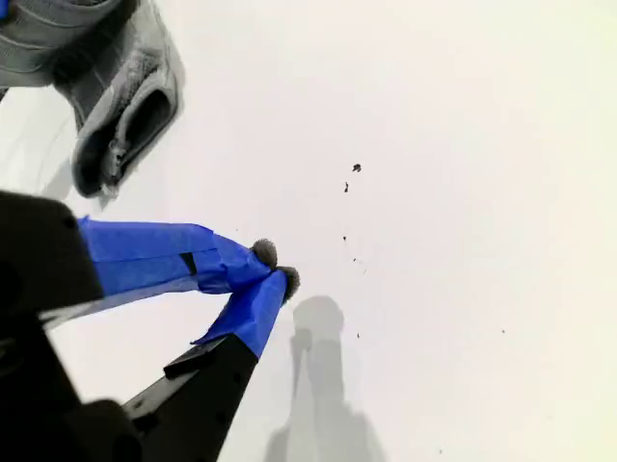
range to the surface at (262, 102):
8.5 in
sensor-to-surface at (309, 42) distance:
8.1 in
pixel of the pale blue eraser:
not in view
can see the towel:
true
